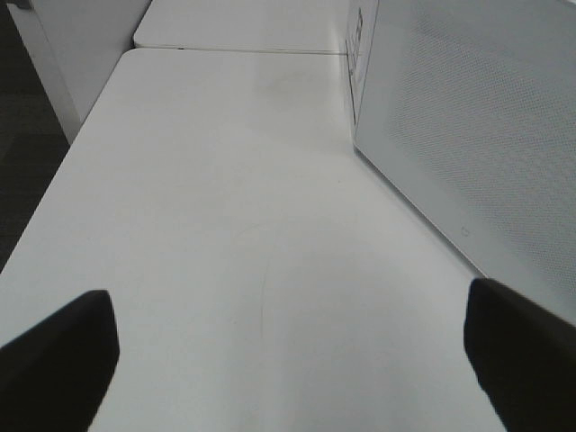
I'd like the distance from the camera to the spot at 409,274. Reply in plain English.
Answer: The depth is 42.8 cm.
The spot at 252,110 is less than 25 cm from camera, true?
Answer: nope
Which is further off, the spot at 92,226 or the spot at 197,137? Reply in plain English.
Answer: The spot at 197,137 sits farther back.
Compare the spot at 423,176 with the spot at 286,374: which one is closer to the camera? Reply in plain English.
Answer: The spot at 286,374 is nearer.
Quick one: depth of the spot at 319,188? Reply in plain English.
Answer: It's about 50.2 cm away.
For the log: distance between the spot at 409,274 and the spot at 423,176? Reply in plain English.
Answer: About 9.6 cm apart.
